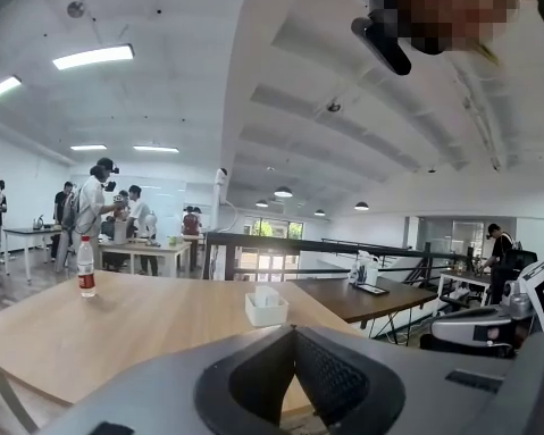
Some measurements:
Looking through the camera, the white tissue holder near [266, 310] is about 0.5 m away.
Looking through the camera, the spot at pixel [187, 295] is about 0.6 m away.
Looking through the camera, the spot at pixel [265, 118] is about 3.8 m away.
Looking through the camera, the spot at pixel [417, 227] is about 4.3 m away.
Looking through the camera, the spot at pixel [377, 118] is about 3.0 m away.
Looking through the camera, the spot at pixel [215, 93] is about 3.1 m away.
The z-distance from the camera to the spot at pixel [282, 174] is 6.2 m.
